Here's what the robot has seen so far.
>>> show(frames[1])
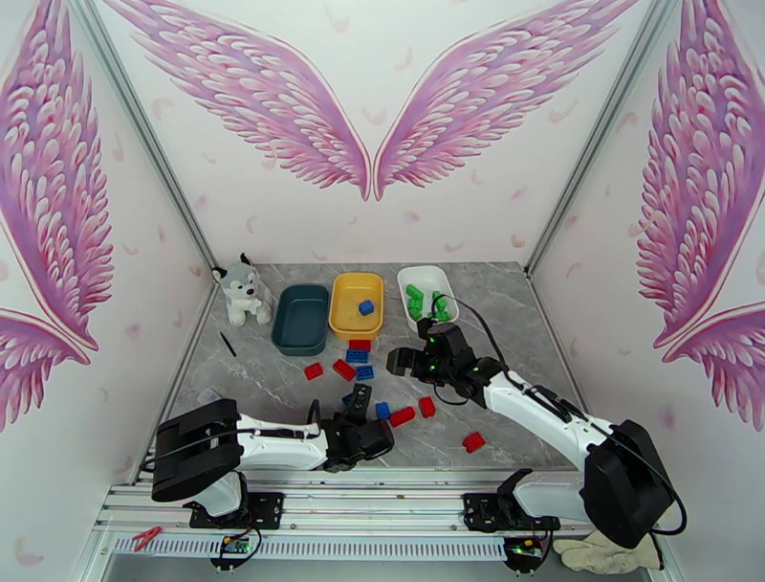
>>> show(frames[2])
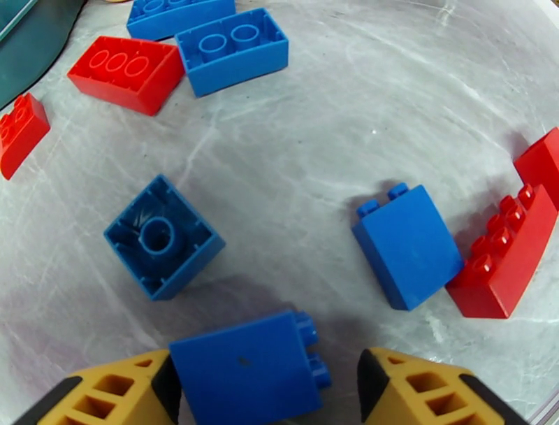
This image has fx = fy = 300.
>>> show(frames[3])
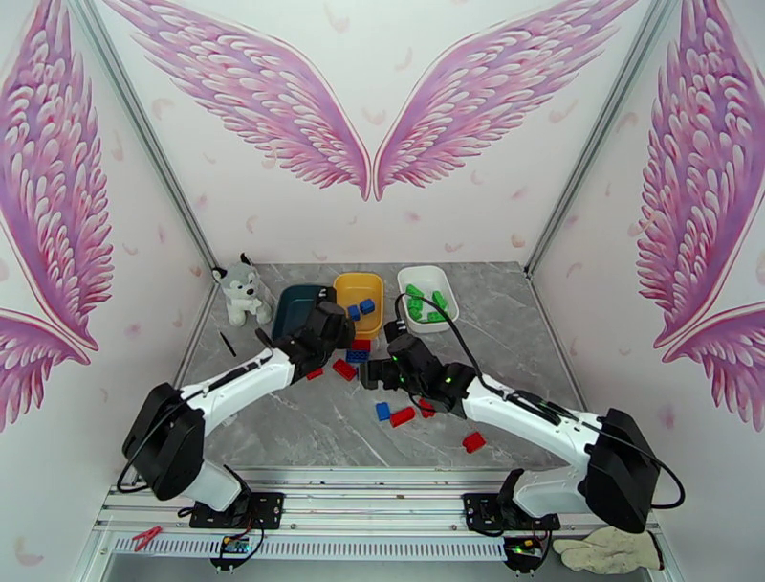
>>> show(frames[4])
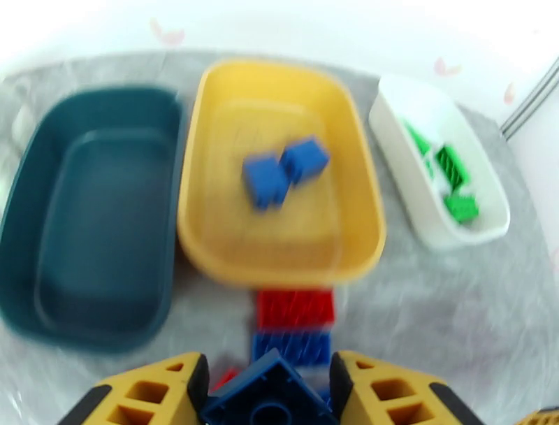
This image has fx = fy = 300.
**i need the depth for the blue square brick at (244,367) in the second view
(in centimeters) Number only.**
7.5

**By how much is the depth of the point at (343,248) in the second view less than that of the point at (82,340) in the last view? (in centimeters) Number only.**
8.1

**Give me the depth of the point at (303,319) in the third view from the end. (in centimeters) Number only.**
8.3

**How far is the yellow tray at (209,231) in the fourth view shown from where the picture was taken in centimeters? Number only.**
26.4

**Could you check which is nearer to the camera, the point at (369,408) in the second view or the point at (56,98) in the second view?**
point at (369,408) in the second view

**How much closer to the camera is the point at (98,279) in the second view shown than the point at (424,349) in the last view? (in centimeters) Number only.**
14.4

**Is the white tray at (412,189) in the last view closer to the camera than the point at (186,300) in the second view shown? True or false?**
false

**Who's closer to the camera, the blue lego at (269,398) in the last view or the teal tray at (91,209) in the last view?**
blue lego

